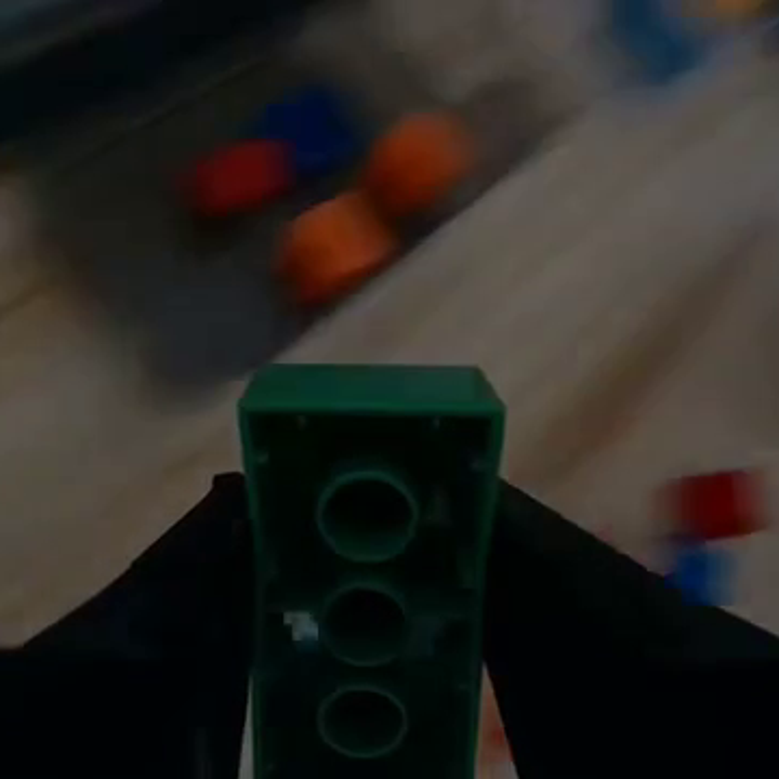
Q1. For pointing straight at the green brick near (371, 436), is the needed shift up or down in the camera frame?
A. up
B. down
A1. A

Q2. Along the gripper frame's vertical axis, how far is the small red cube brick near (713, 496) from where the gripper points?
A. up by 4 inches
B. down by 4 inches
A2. B

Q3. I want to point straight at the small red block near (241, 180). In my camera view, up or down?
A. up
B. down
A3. A

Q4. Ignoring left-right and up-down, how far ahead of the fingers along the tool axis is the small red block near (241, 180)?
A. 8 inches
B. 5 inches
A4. A

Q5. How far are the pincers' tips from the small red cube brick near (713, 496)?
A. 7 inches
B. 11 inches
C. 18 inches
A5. B

